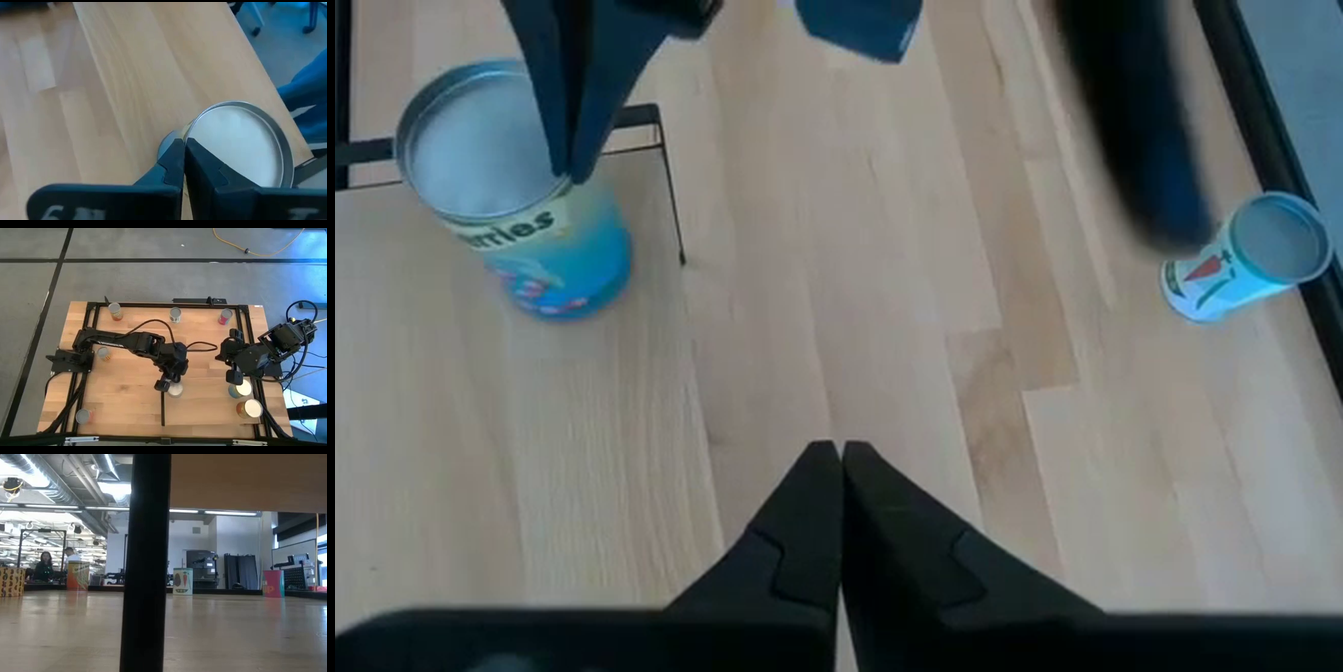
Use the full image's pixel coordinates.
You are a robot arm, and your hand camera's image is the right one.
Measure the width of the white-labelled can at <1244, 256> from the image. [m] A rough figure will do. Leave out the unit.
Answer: 0.05
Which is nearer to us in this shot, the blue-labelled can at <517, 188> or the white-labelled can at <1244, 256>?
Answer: blue-labelled can
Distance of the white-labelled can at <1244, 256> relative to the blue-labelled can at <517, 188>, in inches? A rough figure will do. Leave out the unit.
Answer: 18
